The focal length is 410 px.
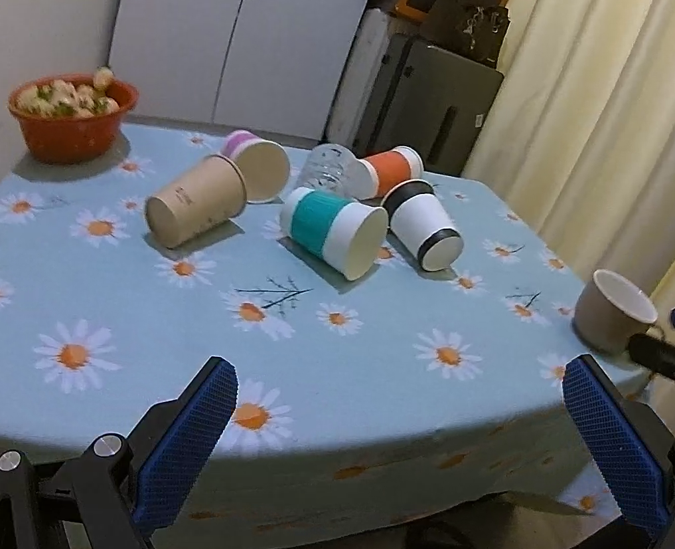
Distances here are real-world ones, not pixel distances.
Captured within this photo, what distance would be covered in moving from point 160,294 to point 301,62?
153.0 centimetres

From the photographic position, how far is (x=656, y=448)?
6.0cm

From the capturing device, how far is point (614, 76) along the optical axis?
0.877 m

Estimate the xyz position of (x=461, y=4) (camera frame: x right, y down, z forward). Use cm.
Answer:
(38.9, -90.8, 112.2)

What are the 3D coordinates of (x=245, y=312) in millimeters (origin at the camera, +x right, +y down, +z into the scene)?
(-75, 31, 330)

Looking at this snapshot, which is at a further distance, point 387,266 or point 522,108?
point 522,108

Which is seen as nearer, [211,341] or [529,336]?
[211,341]

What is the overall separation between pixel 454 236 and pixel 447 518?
52.1 centimetres

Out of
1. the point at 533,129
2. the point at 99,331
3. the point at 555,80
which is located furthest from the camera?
the point at 533,129

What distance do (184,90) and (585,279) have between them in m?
1.628

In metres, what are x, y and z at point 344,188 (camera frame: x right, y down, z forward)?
(0.007, -0.097, 0.459)

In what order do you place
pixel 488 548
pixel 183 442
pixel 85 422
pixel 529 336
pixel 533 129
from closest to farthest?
pixel 183 442
pixel 85 422
pixel 529 336
pixel 488 548
pixel 533 129

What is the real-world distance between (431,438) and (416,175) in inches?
15.15

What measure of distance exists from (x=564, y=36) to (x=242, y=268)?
1.313 meters

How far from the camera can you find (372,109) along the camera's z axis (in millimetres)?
1461

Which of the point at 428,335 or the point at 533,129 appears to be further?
the point at 533,129

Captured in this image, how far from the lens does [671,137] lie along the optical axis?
2.331ft

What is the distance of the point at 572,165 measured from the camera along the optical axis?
1067 millimetres

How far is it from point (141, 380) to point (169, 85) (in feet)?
5.199

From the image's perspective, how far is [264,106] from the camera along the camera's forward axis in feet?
5.402

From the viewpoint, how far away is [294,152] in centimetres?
63.2

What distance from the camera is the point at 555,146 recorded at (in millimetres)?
1104

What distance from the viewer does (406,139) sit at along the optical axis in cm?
135.0
